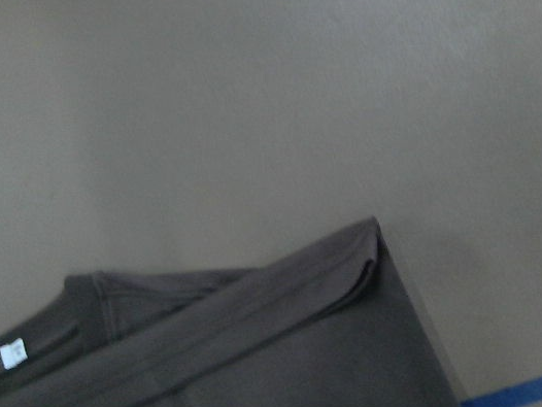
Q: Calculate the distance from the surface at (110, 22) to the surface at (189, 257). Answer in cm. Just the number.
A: 15.0
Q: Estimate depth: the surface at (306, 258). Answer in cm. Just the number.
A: 23.8
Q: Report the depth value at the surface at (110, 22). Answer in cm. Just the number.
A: 28.9
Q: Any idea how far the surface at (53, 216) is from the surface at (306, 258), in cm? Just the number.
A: 16.0
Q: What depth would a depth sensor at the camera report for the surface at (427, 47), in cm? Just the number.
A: 23.0
